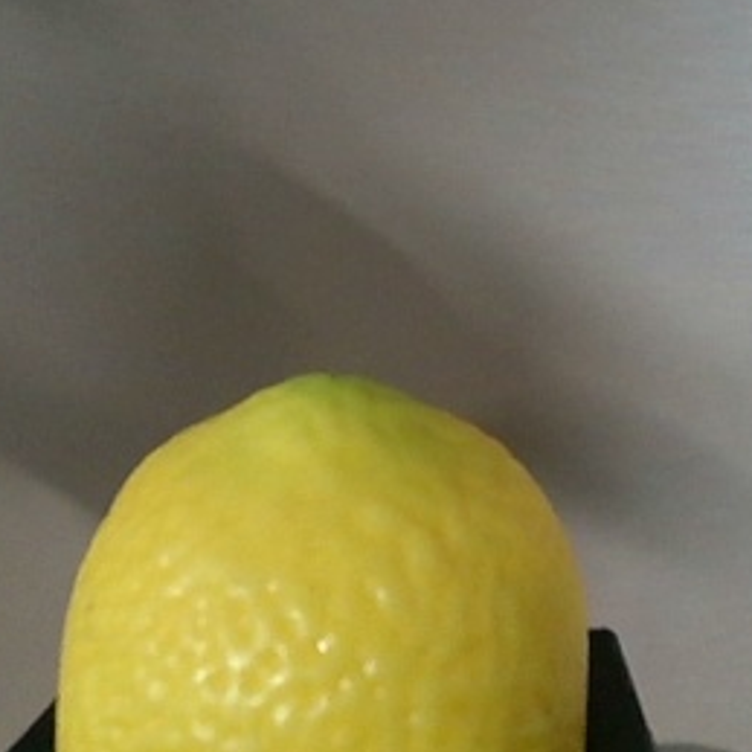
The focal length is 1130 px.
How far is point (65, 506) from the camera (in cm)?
20.6
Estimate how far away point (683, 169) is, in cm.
17.5
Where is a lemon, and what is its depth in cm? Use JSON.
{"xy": [323, 683], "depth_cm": 10.4}
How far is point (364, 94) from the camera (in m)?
0.177
